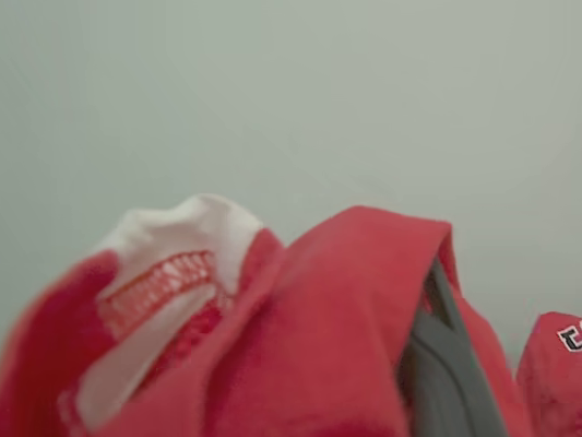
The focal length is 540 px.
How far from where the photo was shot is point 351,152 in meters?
0.682

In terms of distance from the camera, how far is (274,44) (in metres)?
0.653

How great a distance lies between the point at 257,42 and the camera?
655 millimetres

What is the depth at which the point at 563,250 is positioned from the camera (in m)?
0.681

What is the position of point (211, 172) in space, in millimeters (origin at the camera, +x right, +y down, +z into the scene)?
(-101, -60, 719)

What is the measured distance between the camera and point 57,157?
0.742 meters

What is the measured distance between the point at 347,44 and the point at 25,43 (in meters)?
0.384

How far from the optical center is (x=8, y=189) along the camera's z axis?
0.766m

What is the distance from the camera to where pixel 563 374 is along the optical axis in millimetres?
300

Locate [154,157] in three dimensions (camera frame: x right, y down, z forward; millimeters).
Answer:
(-171, -77, 723)

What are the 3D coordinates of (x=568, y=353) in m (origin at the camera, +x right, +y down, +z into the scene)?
(0.180, 0.090, 0.324)

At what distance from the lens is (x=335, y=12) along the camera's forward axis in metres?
0.628

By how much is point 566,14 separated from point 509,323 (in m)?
0.425

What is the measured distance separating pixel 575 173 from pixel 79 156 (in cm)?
64.2

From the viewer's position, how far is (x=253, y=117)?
68.6 cm

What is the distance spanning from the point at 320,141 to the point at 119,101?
0.249 m

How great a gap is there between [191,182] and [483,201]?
1.245 feet

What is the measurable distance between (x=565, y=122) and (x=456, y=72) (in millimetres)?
155
